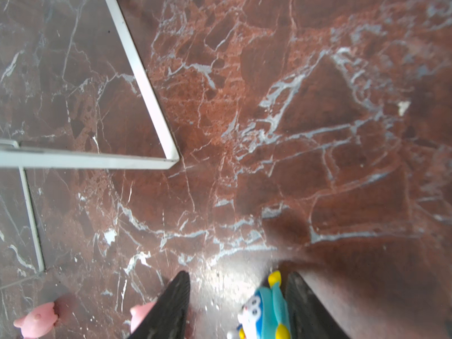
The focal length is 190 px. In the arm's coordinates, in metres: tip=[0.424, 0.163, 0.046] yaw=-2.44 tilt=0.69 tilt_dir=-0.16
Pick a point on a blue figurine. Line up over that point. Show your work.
Blue figurine: pixel (263, 319)
Spot straight below the gripper: (258, 255)
Offset right in the picture ≈ 0.012 m
Offset up in the picture ≈ -0.021 m
Picture right, in the arm's axes = (cos(yaw), sin(yaw)) = (cos(-2.44), sin(-2.44)) = (-0.764, -0.645)
Picture up, in the arm's axes = (-sin(yaw), cos(yaw)) = (0.645, -0.764)
Move = offset right × picture right + offset up × picture up = 0.012 × (-0.764, -0.645) + (-0.021) × (0.645, -0.764) = (-0.023, 0.008) m
Target = tip + move = (0.424, 0.163) + (-0.023, 0.008) = (0.401, 0.171) m
Distance to move = √((-0.023)² + 0.008²) = 0.024 m
Lined up before moving (within 0.02 m)? 0.024 ≥ 0.02, so no
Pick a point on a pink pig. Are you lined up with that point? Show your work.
Pink pig: pixel (36, 324)
Spot straight below the gripper: (258, 255)
Offset right in the picture ≈ -0.276 m
Offset up in the picture ≈ -0.116 m
Picture right, in the arm's axes = (cos(yaw), sin(yaw)) = (cos(-2.44), sin(-2.44)) = (-0.764, -0.645)
Picture up, in the arm's axes = (-sin(yaw), cos(yaw)) = (0.645, -0.764)
Move = offset right × picture right + offset up × picture up = -0.276 × (-0.764, -0.645) + (-0.116) × (0.645, -0.764) = (0.136, 0.267) m
Target = tip + move = (0.424, 0.163) + (0.136, 0.267) = (0.560, 0.430) m
Distance to move = √(0.136² + 0.267²) = 0.300 m
Lined up (within 0.02 m)? 0.300 ≥ 0.02, so no
